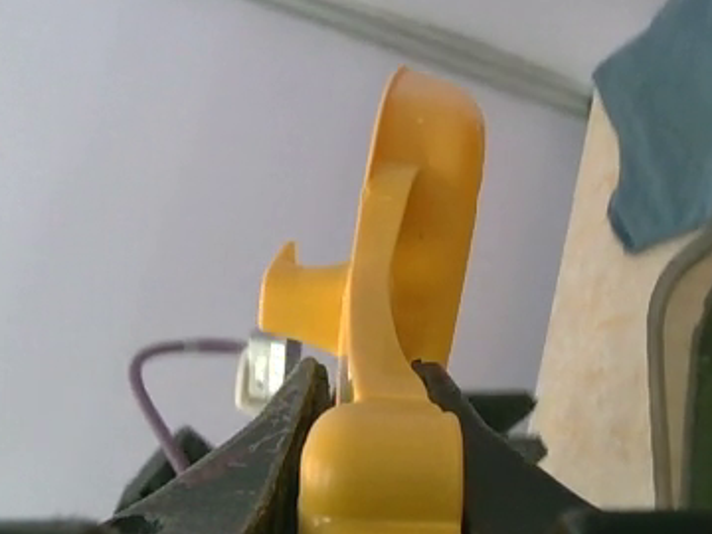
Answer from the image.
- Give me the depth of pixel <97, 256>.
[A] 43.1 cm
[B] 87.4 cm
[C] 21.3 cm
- [B] 87.4 cm
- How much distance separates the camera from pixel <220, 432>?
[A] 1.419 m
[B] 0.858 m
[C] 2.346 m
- [B] 0.858 m
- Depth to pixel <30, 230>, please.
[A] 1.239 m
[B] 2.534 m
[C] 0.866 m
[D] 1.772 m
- [C] 0.866 m
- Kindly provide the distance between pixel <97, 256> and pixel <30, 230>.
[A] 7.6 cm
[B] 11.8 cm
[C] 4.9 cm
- [A] 7.6 cm
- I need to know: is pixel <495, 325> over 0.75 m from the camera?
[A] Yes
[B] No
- [A] Yes
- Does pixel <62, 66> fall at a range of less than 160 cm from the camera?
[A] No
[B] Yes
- [B] Yes
